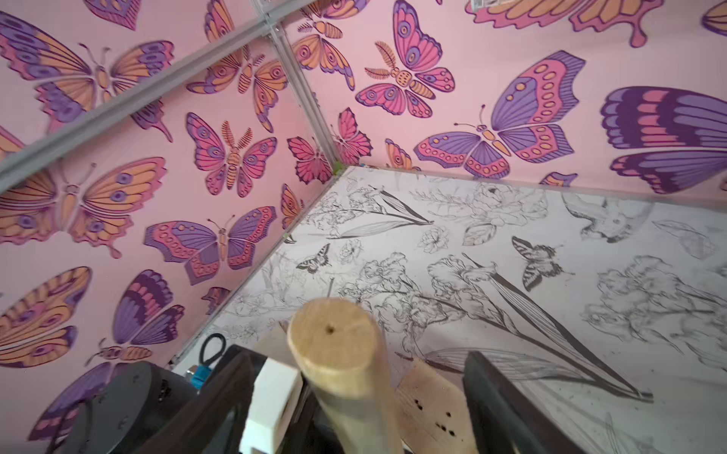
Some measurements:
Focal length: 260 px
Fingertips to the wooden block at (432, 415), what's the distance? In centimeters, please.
26.1 cm
